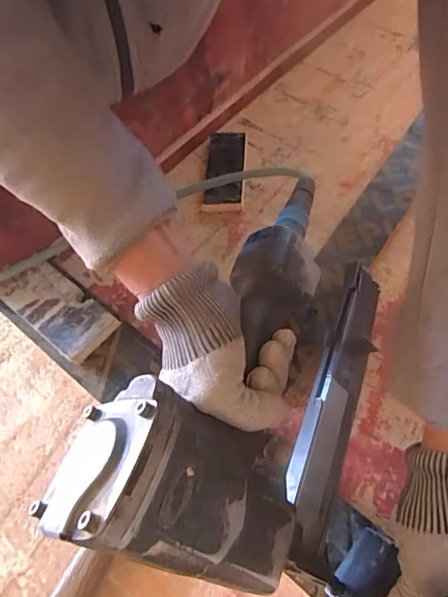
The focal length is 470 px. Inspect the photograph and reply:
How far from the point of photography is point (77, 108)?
1.033 ft

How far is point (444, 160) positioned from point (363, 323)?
21.5 cm

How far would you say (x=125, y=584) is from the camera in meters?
0.398

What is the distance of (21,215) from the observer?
526 millimetres

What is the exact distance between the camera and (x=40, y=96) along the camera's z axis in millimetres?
301

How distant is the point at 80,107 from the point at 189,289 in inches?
5.20

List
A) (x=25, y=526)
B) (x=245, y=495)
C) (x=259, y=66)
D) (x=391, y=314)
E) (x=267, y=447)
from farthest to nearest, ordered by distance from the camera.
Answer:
(x=259, y=66) > (x=391, y=314) > (x=25, y=526) > (x=267, y=447) > (x=245, y=495)

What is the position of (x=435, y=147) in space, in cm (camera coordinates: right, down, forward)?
(12.7, -8.9, 26.9)

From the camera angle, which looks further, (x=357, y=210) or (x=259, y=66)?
(x=259, y=66)

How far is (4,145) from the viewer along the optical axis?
0.975 ft

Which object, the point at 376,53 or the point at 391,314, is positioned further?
the point at 376,53

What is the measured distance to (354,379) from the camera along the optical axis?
42.5 cm

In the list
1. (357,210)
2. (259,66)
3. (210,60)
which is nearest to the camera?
(357,210)

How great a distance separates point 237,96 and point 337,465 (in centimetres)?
52.4

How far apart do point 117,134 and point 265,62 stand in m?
0.448

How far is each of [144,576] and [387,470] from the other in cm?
23.8

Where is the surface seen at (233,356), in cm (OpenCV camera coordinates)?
(0.8, 3.7, 29.3)

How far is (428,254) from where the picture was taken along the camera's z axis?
288mm

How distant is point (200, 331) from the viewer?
0.295 metres

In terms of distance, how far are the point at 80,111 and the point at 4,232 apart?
0.831 ft

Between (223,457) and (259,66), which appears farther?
(259,66)

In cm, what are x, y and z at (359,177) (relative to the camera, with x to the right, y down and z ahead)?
(18.1, -15.7, 60.6)

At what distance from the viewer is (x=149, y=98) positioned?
1.923 ft
